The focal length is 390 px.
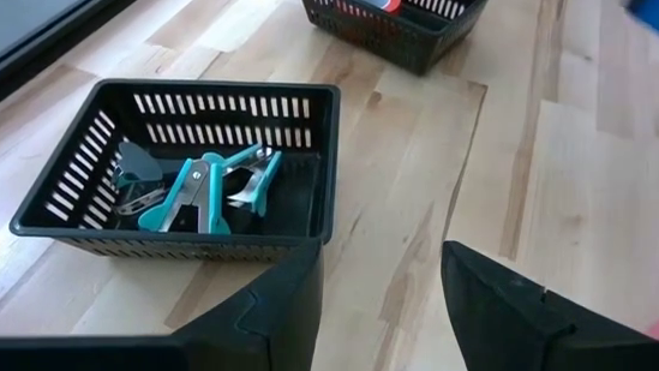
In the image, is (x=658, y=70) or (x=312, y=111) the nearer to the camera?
(x=312, y=111)

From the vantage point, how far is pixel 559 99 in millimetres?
314

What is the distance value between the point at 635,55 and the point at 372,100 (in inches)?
10.05

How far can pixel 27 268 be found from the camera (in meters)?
0.239

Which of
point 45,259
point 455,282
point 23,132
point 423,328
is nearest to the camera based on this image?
point 455,282

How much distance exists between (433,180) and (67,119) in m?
0.285

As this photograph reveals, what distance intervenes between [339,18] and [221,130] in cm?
15.4

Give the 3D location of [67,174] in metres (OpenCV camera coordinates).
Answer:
(-0.147, -0.006, 0.224)

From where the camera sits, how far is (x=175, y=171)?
24.0 centimetres

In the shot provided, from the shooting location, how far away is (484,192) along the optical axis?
0.858 ft

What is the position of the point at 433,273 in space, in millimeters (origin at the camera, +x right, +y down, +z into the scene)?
(63, 52, 229)

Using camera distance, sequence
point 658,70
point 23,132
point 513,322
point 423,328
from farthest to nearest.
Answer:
point 658,70
point 23,132
point 423,328
point 513,322

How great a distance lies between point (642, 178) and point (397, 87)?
193 mm

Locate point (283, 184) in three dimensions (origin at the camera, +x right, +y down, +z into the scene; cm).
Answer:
(-3.1, -0.1, 26.8)

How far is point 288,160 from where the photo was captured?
10.99 inches

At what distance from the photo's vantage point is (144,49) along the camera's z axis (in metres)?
0.363

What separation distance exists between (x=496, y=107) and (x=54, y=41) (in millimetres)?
386

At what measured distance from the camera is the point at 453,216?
252 millimetres

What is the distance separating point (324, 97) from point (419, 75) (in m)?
0.122

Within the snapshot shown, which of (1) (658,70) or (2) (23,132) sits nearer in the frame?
(2) (23,132)

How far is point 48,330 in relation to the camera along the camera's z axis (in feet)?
0.711

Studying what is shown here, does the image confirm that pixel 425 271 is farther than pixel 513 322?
Yes

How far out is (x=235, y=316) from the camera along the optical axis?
6.5 cm
